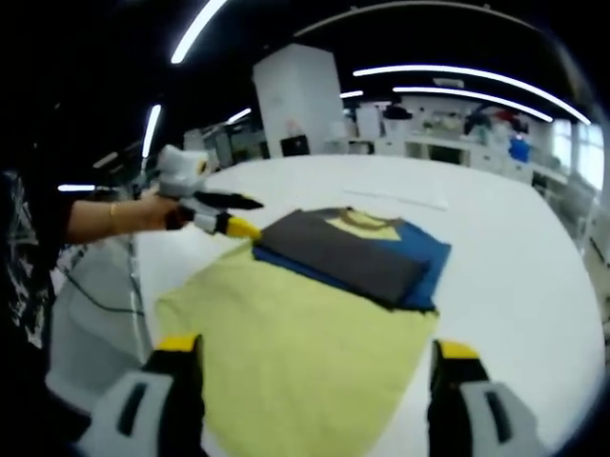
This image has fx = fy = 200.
1. What is the distance between the camera and the pale yellow rectangular template sheet at (x=295, y=363)? [centimetres] Number only.
17.3
2. What is the distance between the camera and the spot at pixel (x=433, y=325)? [centimetres] Number only.
17.5
3. What is the distance between the camera and the spot at pixel (x=363, y=170)? [centimetres] Number only.
75.4
4. What is the distance between the camera and the spot at pixel (x=376, y=356)? [centimetres] Number only.
16.4
5. What is the distance between the camera and the spot at pixel (x=478, y=308)? [centimetres] Number only.
17.1
